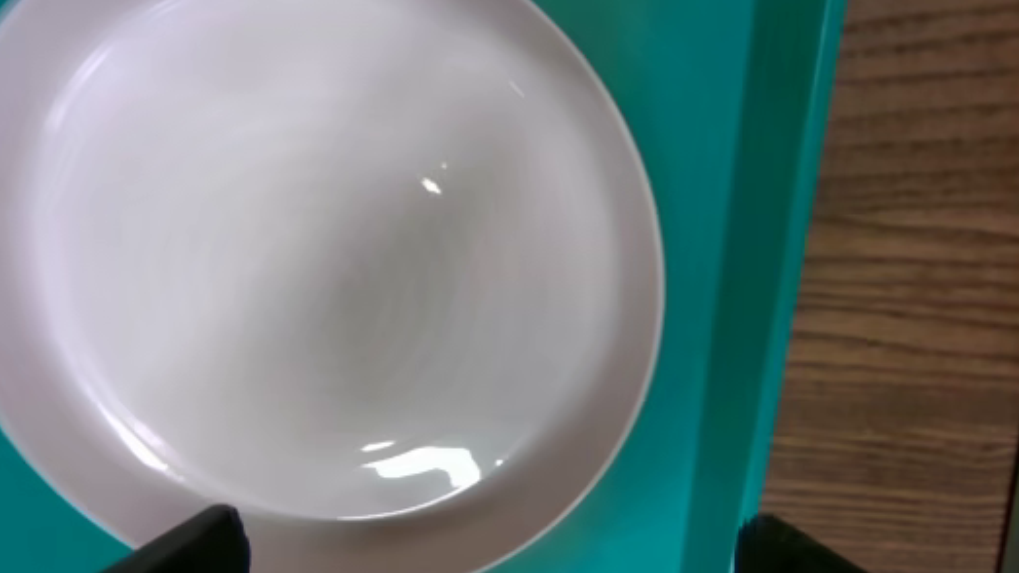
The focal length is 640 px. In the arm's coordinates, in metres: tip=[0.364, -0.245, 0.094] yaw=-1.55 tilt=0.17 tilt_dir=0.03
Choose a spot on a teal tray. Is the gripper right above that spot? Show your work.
Teal tray: pixel (708, 39)
Going straight down, the gripper lands at: (494, 342)
Gap right in the picture ≈ 0.055 m
Gap up in the picture ≈ 0.084 m
Picture right, in the arm's axes = (cos(yaw), sin(yaw)) = (cos(-1.55), sin(-1.55)) = (0.021, -1.000)
Picture up, in the arm's axes = (-sin(yaw), cos(yaw)) = (1.000, 0.021)
Move = gap right × picture right + gap up × picture up = 0.055 × (0.021, -1.000) + 0.084 × (1.000, 0.021) = (0.085, -0.053) m
Goal = tip + move = (0.364, -0.245) + (0.085, -0.053) = (0.449, -0.298) m
Distance to move = √(0.085² + (-0.053)²) = 0.100 m
Lined up (within 0.02 m)? 0.100 ≥ 0.02, so no
